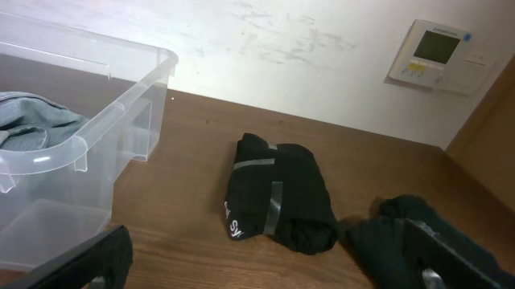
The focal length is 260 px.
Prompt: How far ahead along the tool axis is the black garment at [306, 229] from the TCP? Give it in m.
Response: 0.149 m in the pointing direction.

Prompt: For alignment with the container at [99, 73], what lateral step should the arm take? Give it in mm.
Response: 233 mm to the left or so.

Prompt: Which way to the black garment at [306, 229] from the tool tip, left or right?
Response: The black garment at [306, 229]? right.

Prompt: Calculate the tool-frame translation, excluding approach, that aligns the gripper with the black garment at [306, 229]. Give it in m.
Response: Go 0.056 m to the right and 0.133 m down.

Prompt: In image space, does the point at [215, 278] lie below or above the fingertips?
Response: The point at [215, 278] appears below the fingertips in the camera image.

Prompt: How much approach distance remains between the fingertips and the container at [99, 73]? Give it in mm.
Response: Estimated 318 mm.

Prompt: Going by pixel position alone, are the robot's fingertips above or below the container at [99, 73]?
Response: The robot's fingertips appear below the container at [99, 73] in the picture.

